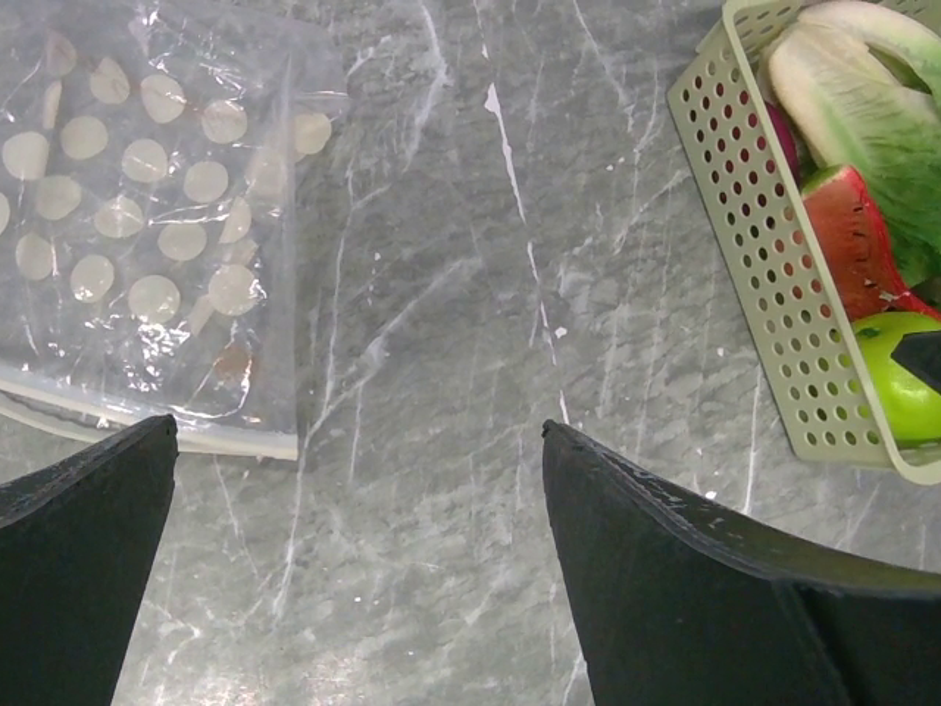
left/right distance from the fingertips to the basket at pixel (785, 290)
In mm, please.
248 millimeters right.
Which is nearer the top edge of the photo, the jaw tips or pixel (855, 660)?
The jaw tips.
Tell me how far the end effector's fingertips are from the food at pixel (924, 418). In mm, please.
372 millimeters.
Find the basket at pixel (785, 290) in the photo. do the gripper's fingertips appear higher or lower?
Lower.
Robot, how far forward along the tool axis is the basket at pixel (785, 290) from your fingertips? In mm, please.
194 millimeters.
